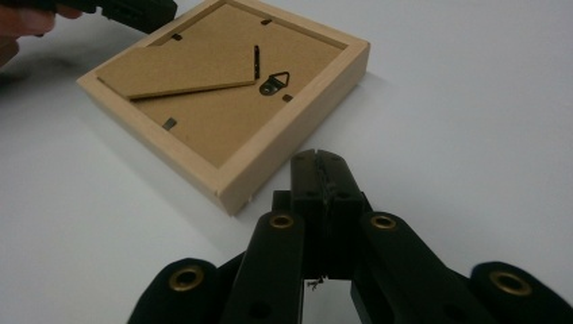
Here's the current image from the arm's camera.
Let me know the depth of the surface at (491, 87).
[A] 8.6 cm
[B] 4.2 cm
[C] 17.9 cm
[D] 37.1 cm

C

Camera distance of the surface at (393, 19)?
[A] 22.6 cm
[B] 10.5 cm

A

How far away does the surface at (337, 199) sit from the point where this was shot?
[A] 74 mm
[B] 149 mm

A

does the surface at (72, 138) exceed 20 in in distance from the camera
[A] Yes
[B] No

B

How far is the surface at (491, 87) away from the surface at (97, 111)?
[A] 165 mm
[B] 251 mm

B

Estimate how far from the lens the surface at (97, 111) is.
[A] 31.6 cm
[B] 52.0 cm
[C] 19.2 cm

C

